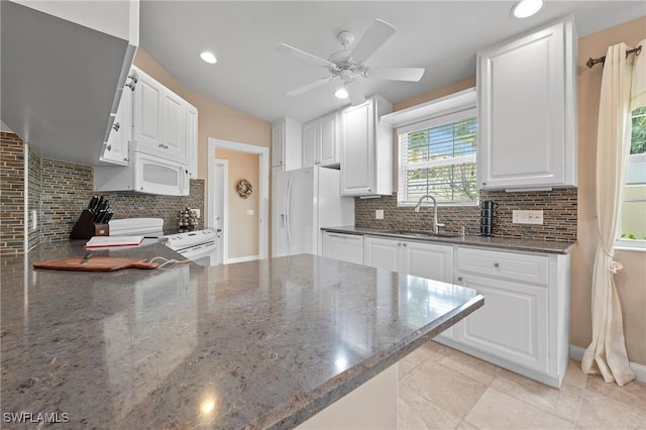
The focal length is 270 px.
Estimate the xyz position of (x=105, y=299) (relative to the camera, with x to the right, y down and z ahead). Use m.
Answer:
(-0.54, 0.21, 0.68)

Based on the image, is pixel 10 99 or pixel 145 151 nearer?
pixel 10 99

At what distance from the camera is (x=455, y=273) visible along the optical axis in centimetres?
210

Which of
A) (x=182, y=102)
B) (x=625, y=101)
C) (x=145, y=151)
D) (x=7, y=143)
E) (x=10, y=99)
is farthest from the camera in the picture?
(x=182, y=102)

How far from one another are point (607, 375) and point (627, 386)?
102 millimetres

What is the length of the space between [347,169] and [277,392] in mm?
3140

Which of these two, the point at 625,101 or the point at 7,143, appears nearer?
the point at 7,143

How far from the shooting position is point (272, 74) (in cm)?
291

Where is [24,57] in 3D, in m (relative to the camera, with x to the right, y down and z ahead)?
(-0.60, -0.32, 0.55)

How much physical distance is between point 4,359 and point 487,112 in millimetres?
2711

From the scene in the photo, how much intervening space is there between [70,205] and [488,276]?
3.32m

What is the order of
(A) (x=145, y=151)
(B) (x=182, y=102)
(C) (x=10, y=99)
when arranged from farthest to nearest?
(B) (x=182, y=102), (A) (x=145, y=151), (C) (x=10, y=99)

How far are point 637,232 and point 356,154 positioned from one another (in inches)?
94.2

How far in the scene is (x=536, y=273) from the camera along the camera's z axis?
1760mm

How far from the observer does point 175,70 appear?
3.10m

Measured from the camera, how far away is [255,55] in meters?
2.60

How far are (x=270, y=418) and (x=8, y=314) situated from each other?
0.66 m

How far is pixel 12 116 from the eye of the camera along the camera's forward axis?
1025 mm

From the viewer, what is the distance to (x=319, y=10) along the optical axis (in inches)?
78.0

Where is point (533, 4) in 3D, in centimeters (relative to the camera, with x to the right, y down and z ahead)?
(135, -135, 175)

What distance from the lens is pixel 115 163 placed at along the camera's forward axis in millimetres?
2191

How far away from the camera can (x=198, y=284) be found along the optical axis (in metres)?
0.80

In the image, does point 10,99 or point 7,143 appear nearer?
point 10,99
